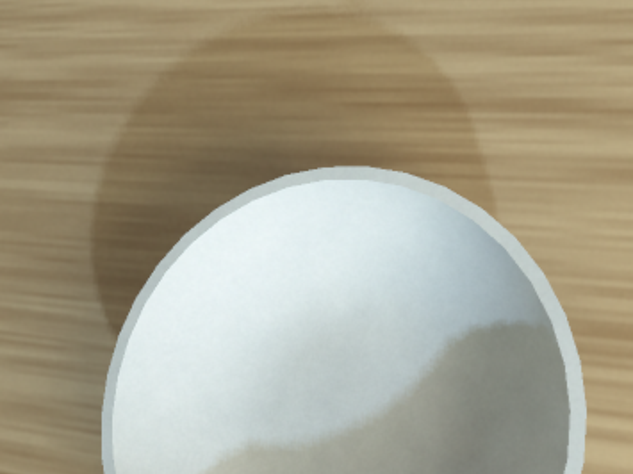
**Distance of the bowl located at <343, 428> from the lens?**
20.1cm

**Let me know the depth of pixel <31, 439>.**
23.8cm

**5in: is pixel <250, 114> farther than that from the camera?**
yes

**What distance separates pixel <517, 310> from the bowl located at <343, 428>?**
5.1cm

